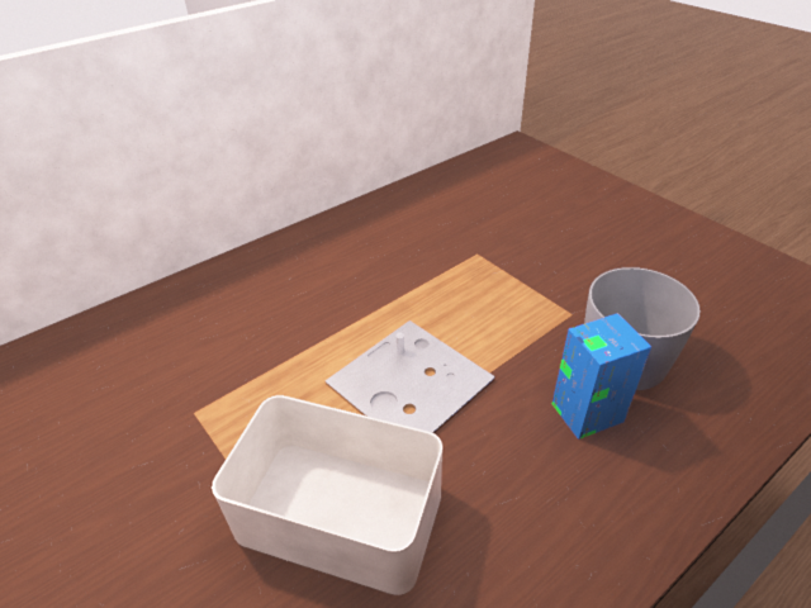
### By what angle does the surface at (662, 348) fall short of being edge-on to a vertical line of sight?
3°.

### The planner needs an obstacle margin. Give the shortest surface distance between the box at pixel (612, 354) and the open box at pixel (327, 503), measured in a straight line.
23 centimetres.

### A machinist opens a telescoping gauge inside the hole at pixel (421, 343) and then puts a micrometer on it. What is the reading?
3 centimetres.

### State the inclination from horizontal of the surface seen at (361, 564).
90°.

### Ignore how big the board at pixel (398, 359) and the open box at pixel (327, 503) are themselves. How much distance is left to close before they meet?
3 centimetres.

